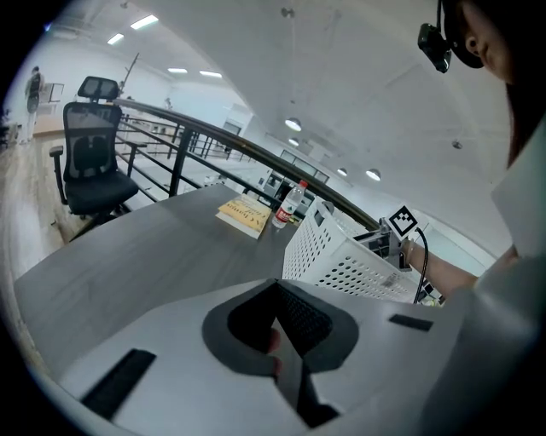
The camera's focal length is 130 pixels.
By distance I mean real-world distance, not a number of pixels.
The distance separating the point at 244,275 and the point at 319,250 is roughly 7.1 in.
How much farther the point at 235,109 is than the point at 326,215 from the camera: 149.9 in.
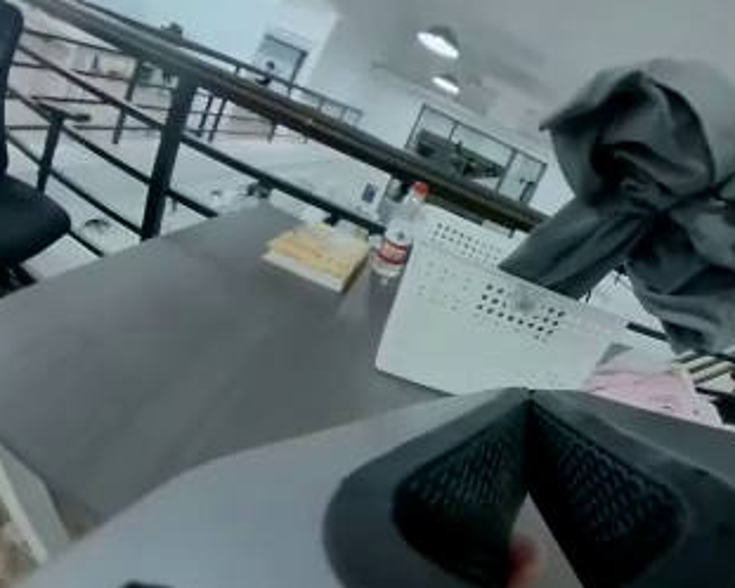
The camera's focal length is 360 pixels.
The distance separating the point at 225,223 and the point at 291,395 is roughly 18.7 in.
How much farther the point at 225,223 is than the point at 549,369 from the camera: 12.1 in.
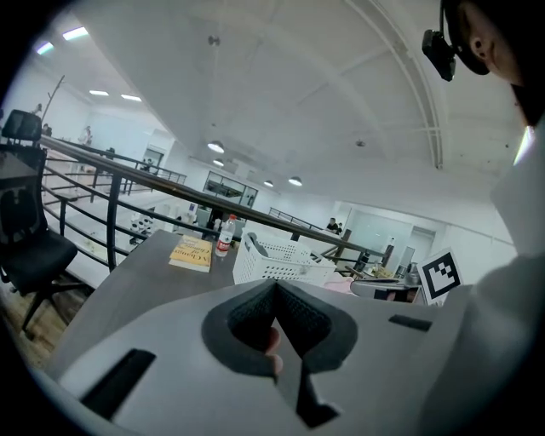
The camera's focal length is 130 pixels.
The distance separating the point at 265,118 and the point at 270,110 is roughly 15.4 in.
How much farther the point at 265,118 is than the point at 276,225 from the camera: 89.2 in.
